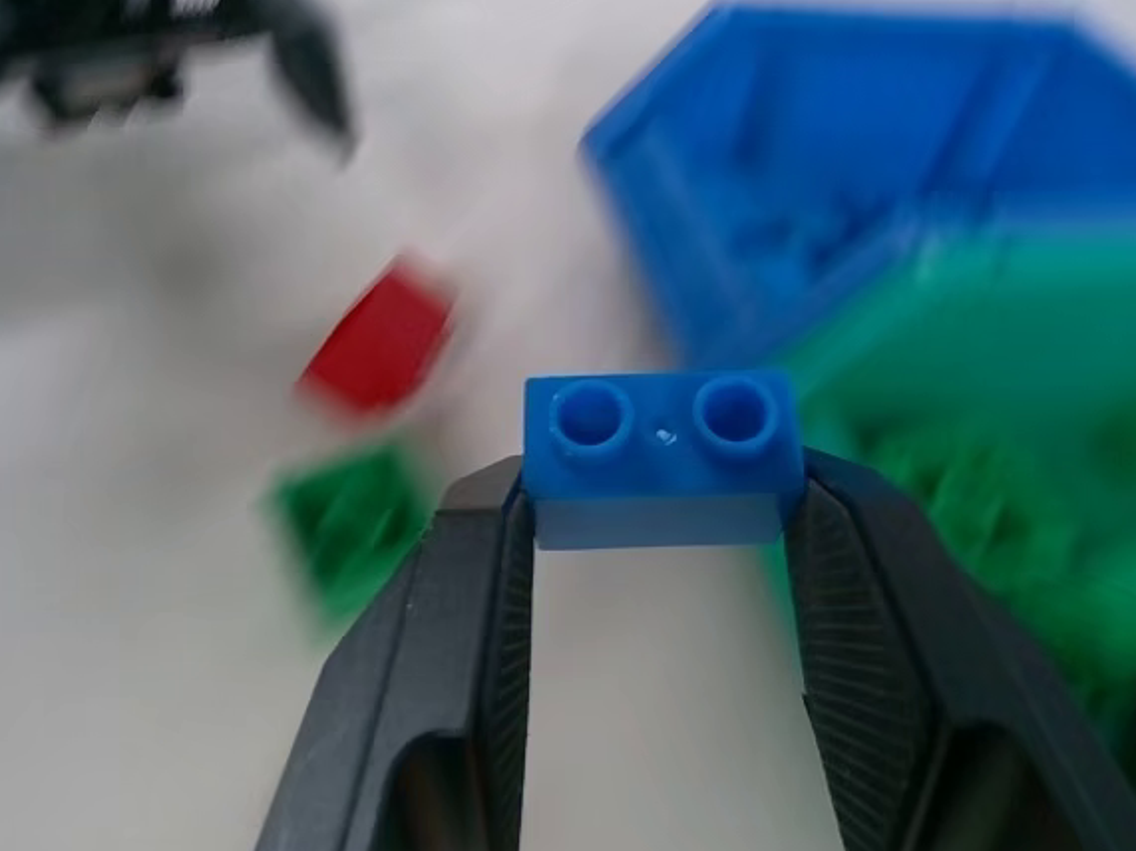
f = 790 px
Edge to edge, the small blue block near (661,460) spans 32mm.
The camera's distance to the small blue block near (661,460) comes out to 90mm.
